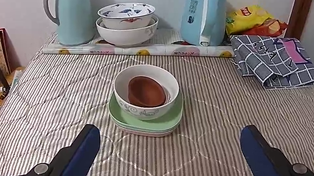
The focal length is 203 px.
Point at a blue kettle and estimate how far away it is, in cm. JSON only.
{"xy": [204, 13], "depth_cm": 56.4}
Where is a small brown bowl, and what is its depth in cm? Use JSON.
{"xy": [146, 91], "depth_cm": 38.6}
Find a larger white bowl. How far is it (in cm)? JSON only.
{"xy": [126, 34], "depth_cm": 54.4}
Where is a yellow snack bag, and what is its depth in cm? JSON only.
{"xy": [253, 20], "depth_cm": 63.8}
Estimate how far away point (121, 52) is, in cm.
57.3
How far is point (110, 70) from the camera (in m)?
0.53
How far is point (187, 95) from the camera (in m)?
0.47
